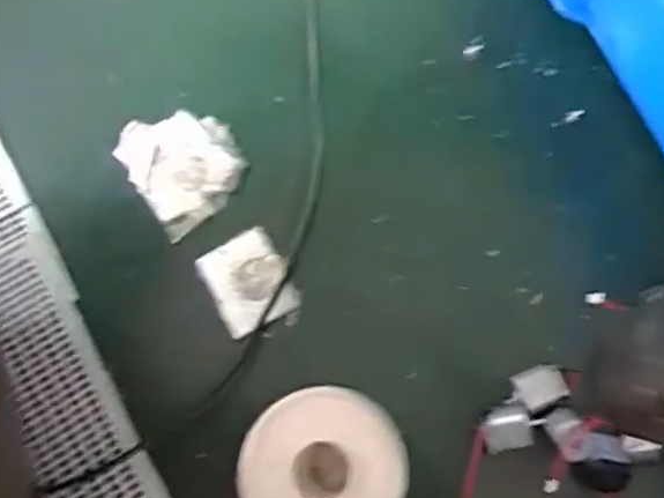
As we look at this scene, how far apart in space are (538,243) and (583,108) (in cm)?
7.7

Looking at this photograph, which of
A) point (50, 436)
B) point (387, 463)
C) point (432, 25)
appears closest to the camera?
point (387, 463)

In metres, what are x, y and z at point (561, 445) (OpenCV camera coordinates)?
(0.102, 0.087, 0.337)

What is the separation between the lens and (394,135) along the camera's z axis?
403 mm

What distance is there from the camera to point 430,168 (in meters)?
0.398

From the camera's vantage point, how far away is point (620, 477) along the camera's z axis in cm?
33.0

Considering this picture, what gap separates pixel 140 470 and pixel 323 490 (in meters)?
0.109

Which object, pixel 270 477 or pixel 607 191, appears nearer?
pixel 270 477

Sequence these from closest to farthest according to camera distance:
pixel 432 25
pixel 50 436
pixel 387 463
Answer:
pixel 387 463
pixel 50 436
pixel 432 25

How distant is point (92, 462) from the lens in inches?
14.52

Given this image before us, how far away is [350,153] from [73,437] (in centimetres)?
19.4

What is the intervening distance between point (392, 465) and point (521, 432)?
7.6 centimetres

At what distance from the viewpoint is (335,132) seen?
15.96 inches

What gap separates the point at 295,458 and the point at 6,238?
19.8 cm

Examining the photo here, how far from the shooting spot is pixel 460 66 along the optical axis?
406 millimetres

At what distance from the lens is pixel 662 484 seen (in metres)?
0.364

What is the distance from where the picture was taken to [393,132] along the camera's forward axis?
0.403 meters

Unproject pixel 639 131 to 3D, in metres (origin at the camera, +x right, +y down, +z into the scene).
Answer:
(0.157, -0.060, 0.381)

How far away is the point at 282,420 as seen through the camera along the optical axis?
308 millimetres

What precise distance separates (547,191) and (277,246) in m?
0.141

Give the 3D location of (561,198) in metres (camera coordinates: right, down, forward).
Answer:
(0.117, -0.026, 0.382)

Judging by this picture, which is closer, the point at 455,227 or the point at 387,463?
the point at 387,463
